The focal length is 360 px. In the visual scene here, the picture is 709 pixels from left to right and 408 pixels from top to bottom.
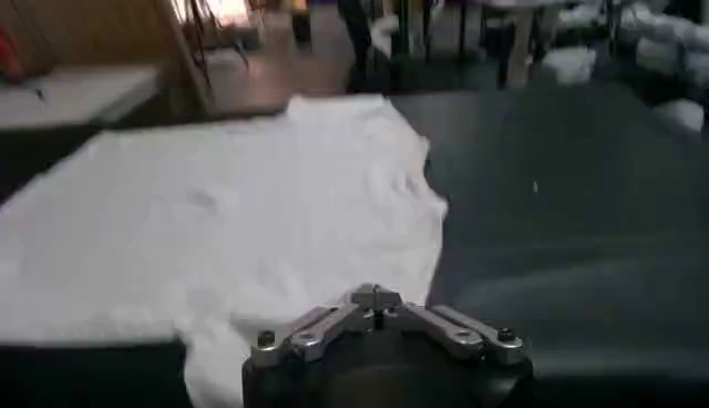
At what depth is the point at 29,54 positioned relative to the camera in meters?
1.394

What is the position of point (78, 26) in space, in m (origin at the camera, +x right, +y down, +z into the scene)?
(-1.039, -0.678, 1.327)

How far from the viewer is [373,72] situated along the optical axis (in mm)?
1725

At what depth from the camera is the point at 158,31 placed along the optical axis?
1316 millimetres

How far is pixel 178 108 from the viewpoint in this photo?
1.335 metres

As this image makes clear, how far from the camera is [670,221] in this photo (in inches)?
15.14

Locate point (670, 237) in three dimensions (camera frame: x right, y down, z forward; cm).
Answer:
(31.9, 2.9, 36.3)

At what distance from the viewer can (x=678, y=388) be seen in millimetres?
244

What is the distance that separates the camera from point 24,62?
140.6cm

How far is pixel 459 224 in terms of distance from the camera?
0.429m

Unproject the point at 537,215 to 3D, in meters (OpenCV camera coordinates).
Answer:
(0.213, 0.008, 0.424)

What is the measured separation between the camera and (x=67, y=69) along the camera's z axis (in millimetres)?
1408
